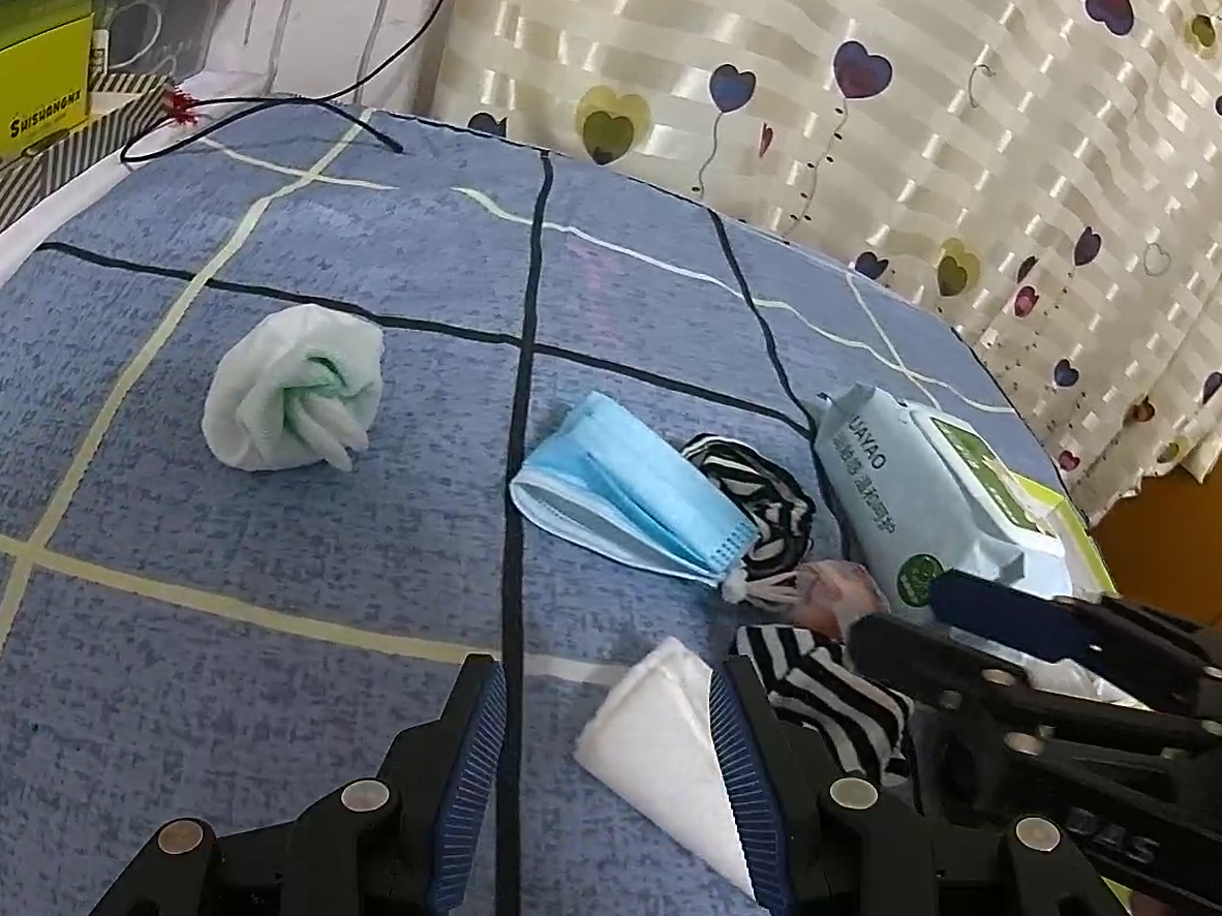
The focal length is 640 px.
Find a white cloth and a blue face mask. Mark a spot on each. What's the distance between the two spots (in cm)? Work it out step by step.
White cloth: at (298, 389), depth ≈ 17.9 cm
Blue face mask: at (603, 483), depth ≈ 22.9 cm
Offset in the image plane ≈ 9.9 cm
Depth offset = 22.9 - 17.9 = 5.0 cm
Total distance = √(offset in the image plane² + depth offset²) = √(9.9² + 5.0²) = 11.1 cm
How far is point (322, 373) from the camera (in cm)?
18.0
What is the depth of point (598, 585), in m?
0.225
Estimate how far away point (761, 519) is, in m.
0.252
